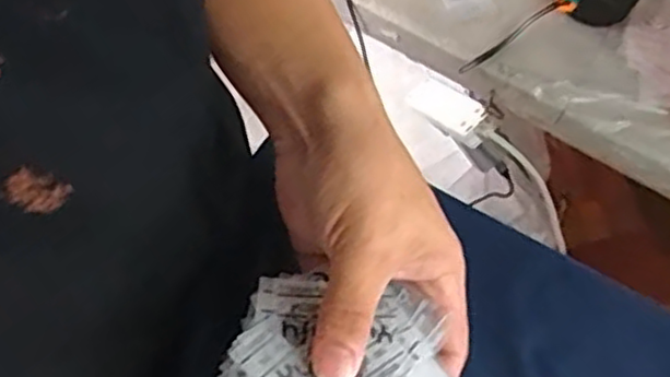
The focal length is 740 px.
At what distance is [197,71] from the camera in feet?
1.03

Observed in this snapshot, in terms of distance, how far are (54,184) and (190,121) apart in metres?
0.08

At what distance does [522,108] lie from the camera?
66.2cm

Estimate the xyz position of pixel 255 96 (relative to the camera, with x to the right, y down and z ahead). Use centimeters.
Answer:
(-4.0, -4.6, 35.9)

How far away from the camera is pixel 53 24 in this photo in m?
0.22

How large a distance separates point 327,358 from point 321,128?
0.324 feet

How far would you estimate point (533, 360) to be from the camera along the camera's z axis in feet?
1.32

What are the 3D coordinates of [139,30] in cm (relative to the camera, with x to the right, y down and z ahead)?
(-7.2, -5.8, 26.3)

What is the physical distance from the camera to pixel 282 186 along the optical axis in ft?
1.18

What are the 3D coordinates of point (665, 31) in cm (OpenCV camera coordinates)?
(30.2, -14.7, 68.7)

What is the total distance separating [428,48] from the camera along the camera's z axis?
0.67m

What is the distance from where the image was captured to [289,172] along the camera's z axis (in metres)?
0.35

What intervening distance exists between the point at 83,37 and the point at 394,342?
0.597ft

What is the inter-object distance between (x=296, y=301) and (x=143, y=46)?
0.14 metres

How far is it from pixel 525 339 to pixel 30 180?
0.27 m

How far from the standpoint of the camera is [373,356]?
0.32 m

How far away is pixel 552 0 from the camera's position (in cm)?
67.8
